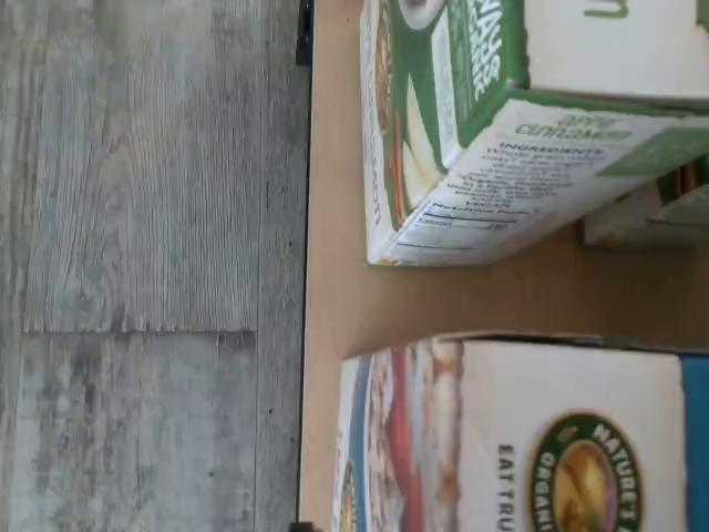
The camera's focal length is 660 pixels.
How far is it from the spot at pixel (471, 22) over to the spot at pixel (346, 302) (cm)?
19.1
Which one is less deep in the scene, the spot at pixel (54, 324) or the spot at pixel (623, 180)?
spot at pixel (623, 180)
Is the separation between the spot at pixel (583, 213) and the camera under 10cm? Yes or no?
No.
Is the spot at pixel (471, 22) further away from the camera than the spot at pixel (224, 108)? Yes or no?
No.
